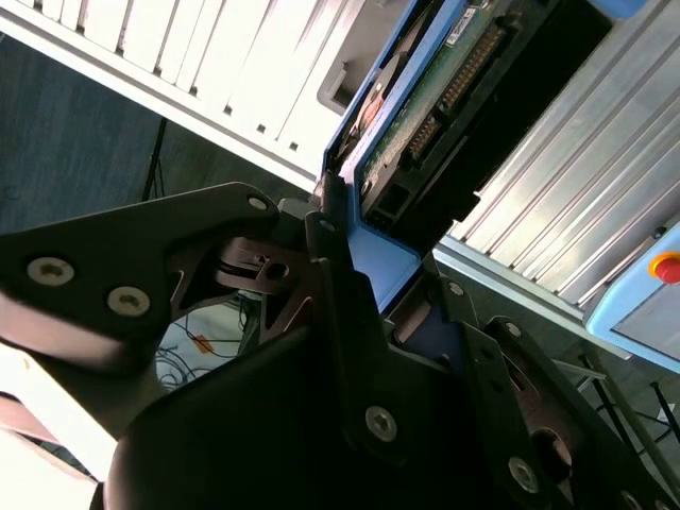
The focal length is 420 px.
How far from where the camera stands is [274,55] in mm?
423

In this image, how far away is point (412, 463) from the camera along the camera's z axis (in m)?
0.07

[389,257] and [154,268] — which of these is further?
[389,257]

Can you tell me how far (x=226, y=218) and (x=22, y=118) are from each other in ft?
5.22

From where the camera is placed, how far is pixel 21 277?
0.07m

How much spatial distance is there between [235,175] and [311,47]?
99.3cm

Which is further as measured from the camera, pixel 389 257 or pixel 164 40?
pixel 164 40

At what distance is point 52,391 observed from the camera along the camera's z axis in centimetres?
6.5

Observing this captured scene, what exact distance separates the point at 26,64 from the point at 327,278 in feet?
5.08

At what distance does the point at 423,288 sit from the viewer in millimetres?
130

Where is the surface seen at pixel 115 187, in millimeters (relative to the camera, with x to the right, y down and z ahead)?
(-751, -219, 1404)

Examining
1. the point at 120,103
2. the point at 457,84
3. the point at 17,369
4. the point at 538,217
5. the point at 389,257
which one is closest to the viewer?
the point at 17,369

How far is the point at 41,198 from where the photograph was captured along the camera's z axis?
1438mm

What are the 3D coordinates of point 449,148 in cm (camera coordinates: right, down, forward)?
(3.1, -2.9, 11.6)

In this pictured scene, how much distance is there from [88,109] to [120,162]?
0.571 feet

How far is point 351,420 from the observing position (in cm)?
6.4

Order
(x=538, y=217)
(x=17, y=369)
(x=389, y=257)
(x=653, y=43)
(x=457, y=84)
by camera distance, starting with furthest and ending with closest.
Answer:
(x=538, y=217), (x=653, y=43), (x=389, y=257), (x=457, y=84), (x=17, y=369)

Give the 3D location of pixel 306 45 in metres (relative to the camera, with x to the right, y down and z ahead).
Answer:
(-0.032, -0.207, 0.417)

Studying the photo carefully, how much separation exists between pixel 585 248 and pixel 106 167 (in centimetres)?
139.2

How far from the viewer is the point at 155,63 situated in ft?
1.41

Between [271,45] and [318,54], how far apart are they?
47 millimetres

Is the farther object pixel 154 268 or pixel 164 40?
pixel 164 40

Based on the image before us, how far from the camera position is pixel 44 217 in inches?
58.00
